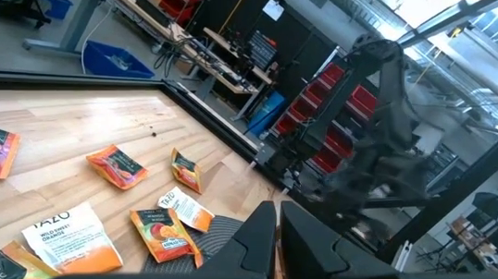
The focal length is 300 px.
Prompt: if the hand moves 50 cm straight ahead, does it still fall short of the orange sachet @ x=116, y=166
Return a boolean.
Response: False

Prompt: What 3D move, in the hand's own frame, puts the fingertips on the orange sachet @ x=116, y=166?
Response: 19.3 cm left; 8.5 cm down; 28.0 cm forward.

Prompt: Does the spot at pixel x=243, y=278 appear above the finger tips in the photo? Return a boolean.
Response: False.

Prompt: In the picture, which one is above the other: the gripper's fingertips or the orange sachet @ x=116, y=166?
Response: The orange sachet @ x=116, y=166.

